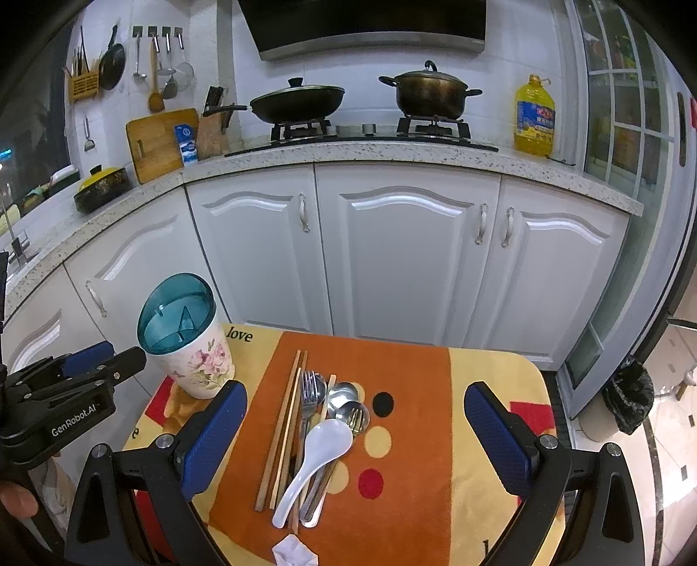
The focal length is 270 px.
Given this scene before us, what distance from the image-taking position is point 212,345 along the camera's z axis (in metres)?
0.300

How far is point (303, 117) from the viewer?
700 millimetres

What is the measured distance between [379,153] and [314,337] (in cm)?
41.0

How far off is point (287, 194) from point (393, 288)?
393 millimetres

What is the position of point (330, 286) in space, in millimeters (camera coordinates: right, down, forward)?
(-59, -67, 811)

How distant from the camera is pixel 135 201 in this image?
48.7 centimetres

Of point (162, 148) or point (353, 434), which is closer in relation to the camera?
point (353, 434)

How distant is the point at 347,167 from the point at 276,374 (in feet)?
1.571

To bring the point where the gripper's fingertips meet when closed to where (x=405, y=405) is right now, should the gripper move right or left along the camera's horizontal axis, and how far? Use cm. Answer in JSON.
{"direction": "right", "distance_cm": 6.8}

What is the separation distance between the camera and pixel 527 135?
2.225ft

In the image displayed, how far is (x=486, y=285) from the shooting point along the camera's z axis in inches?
26.71

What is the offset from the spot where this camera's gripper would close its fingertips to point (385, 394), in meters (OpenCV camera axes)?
(0.045, 0.074, 0.205)

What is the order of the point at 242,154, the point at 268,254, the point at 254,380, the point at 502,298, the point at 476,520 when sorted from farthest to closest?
the point at 268,254, the point at 502,298, the point at 242,154, the point at 254,380, the point at 476,520

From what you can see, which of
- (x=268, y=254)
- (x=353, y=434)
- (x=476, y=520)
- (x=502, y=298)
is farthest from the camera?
(x=268, y=254)

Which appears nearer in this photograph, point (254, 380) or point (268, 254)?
point (254, 380)

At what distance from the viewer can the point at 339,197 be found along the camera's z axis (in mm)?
622

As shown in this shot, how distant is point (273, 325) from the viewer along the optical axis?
999 millimetres

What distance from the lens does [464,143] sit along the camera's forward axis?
501 millimetres

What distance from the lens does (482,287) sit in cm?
68.5

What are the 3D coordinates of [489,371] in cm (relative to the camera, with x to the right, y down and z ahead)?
(20.1, 9.0, 34.4)

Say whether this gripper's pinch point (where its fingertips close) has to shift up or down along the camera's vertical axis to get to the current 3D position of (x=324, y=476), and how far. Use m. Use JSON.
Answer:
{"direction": "down", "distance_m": 0.145}

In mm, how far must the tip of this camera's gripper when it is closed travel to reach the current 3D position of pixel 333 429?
186

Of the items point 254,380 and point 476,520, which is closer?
point 476,520

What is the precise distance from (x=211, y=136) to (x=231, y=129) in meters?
0.133

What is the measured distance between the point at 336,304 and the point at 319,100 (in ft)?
2.182

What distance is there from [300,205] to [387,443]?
58.7 centimetres

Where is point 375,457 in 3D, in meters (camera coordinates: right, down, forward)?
(0.028, 0.167, 0.268)
